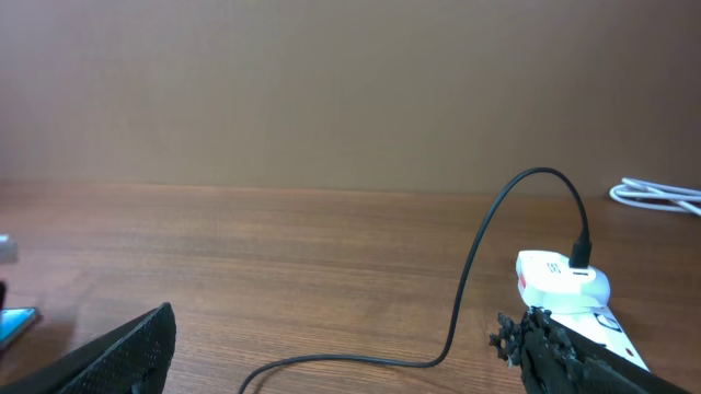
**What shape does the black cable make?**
The black cable makes a loose S-like curve that arches over at the top.

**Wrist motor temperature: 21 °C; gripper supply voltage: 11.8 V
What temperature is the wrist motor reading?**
The wrist motor is reading 21 °C.

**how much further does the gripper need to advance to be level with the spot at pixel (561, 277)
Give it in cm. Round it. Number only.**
18

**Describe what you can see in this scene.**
A brown wood-grain surface sits in front of a plain brownish backdrop. On the right, a black cable is plugged into a white adapter on a white strip, with a white cord behind it. Dark gripper fingers reach in from the bottom edge, and part of a bluish object shows at the left edge.

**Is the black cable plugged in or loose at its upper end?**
Its upper end is plugged into the white adapter.

